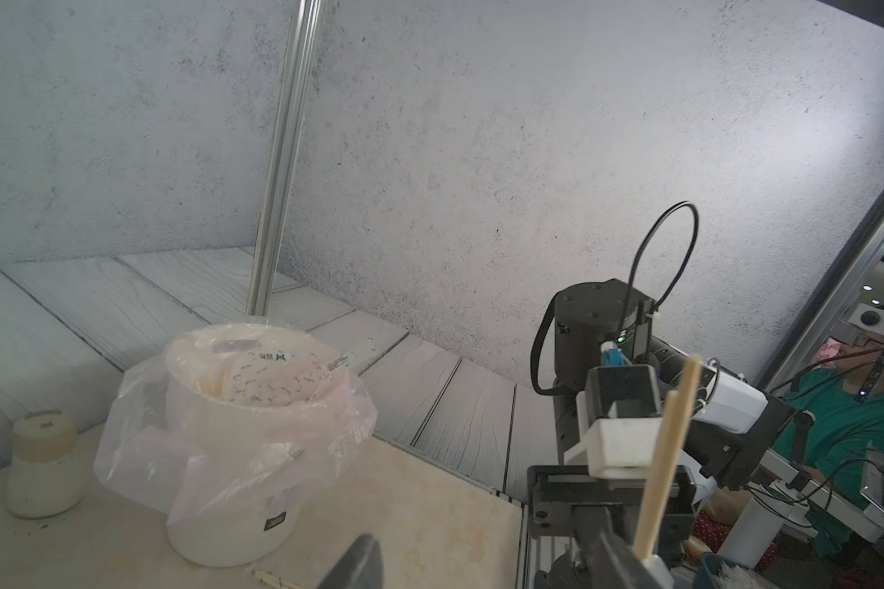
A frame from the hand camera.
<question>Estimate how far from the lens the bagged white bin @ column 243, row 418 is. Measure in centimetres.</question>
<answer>I'd say 38.0 cm.</answer>
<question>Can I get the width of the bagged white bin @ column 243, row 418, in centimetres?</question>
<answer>Somewhere near 21.5 cm.</answer>
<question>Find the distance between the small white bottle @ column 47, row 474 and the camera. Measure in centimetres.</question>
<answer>42.8 cm.</answer>
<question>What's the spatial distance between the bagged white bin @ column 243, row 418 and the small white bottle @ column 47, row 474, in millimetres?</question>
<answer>Roughly 271 mm.</answer>
